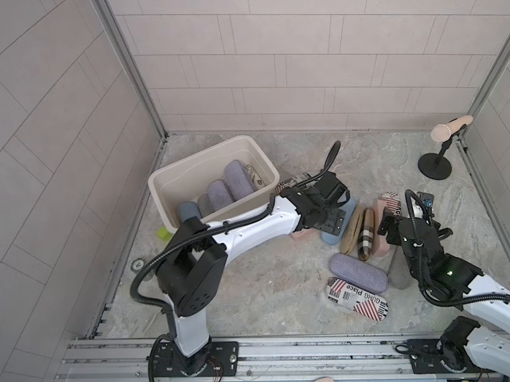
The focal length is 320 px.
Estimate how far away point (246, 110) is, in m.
1.185
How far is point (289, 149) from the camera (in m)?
1.175
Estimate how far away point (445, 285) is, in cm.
57.4
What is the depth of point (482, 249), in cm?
92.1
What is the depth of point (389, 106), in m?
1.183
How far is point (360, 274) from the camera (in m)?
0.844
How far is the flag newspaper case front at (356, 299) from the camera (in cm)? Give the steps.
Real size ≈ 16.3 cm
Edges: (326, 284), (386, 314)
Size in pixels = √((386 - 326)² + (314 - 284)²) = 67 px
Depth = focal length · real size / size in pixels = 320 · 16.3 / 67 = 77.9 cm
